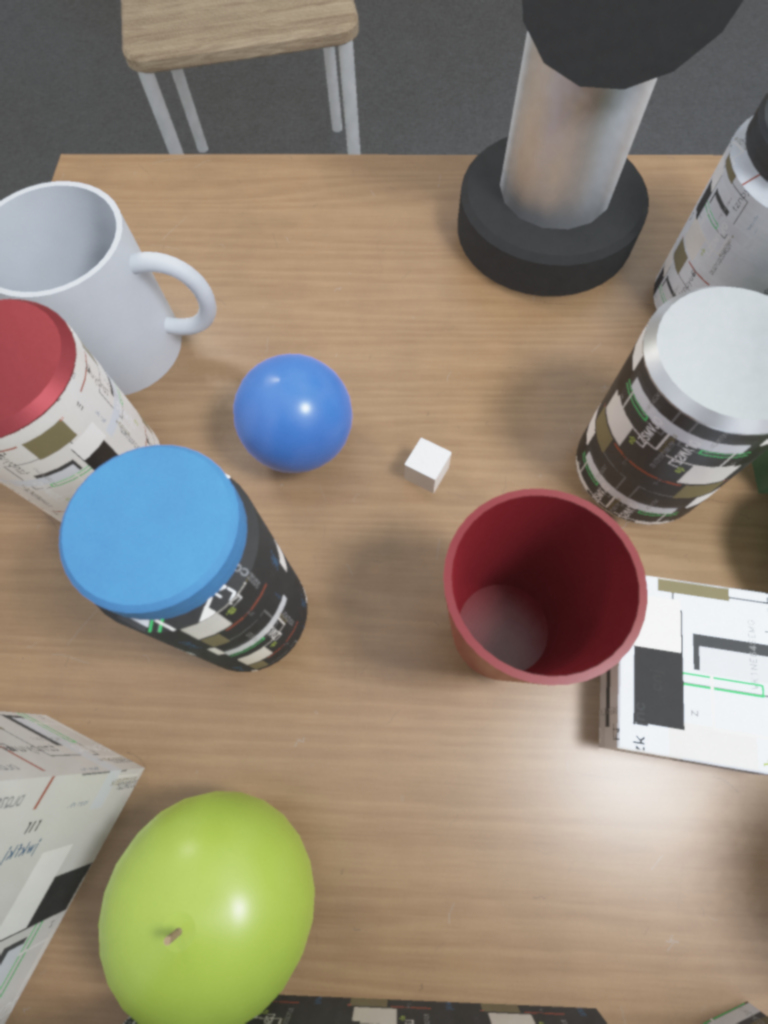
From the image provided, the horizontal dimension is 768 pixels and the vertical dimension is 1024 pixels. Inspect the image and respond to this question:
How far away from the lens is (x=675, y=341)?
242 millimetres

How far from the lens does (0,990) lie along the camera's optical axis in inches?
9.30

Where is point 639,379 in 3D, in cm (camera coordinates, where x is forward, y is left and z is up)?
(25.0, -10.9, 5.7)

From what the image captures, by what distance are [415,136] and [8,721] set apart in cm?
179.9

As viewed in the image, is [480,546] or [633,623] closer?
[633,623]

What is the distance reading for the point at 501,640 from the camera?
0.303 meters

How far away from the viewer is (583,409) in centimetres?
35.7

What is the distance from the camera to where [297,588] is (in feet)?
0.922

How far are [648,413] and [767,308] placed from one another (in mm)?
65

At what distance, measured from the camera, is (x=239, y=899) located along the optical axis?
20.6 centimetres

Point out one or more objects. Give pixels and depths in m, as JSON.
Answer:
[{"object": "jar", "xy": [183, 558], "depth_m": 0.180}, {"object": "ball", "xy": [292, 413], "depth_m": 0.291}]

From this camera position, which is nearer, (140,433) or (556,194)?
(140,433)

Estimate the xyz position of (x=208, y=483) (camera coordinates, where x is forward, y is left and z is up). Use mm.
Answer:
(189, 57, 9)

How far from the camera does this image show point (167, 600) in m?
0.176

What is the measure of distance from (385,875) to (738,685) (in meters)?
0.185

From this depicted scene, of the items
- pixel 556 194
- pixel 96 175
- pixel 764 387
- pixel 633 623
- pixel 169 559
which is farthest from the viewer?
pixel 96 175

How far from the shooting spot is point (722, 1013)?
24.6 centimetres

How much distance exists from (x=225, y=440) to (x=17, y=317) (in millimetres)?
126
